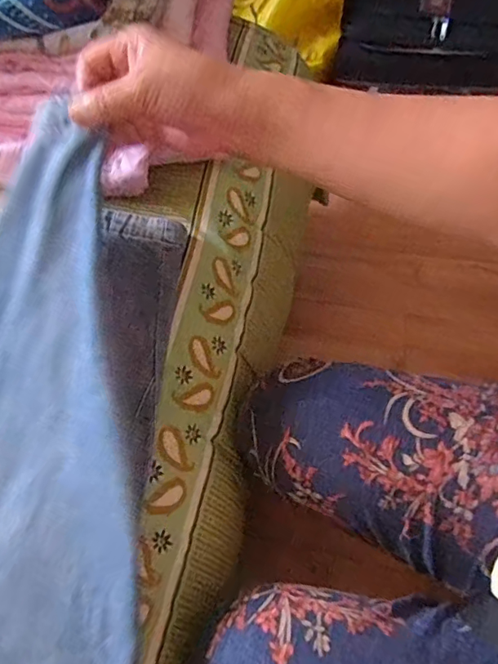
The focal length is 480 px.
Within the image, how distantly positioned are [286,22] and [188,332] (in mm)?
1039

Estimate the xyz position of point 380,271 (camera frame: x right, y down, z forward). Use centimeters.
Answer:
(27.2, -12.5, 107.1)

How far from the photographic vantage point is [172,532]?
40.8 centimetres

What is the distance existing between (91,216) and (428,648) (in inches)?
15.16

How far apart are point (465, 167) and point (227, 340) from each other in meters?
0.26

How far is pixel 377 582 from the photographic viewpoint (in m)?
0.81

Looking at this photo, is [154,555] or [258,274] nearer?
[154,555]

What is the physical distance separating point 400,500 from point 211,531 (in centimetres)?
17.0

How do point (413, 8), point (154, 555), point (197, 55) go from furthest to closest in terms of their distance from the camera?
point (413, 8) → point (154, 555) → point (197, 55)

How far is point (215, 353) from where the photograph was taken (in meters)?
0.49

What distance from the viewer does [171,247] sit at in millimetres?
494

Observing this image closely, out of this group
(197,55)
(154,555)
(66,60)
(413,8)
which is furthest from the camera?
(413,8)

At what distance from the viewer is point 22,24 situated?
439 millimetres

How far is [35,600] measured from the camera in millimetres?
330

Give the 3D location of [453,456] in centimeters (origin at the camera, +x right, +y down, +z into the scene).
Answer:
(15.8, 9.9, 39.4)

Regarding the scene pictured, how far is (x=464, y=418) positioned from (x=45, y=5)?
508mm

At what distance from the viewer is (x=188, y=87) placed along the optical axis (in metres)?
0.32

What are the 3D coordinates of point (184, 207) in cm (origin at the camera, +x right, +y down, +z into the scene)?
(-7.8, -14.2, 56.1)

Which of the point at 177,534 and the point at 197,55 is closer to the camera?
the point at 197,55

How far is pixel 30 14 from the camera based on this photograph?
433 millimetres

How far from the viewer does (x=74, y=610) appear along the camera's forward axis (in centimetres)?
32.6

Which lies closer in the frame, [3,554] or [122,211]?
[3,554]

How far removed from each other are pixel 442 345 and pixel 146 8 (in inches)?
33.11
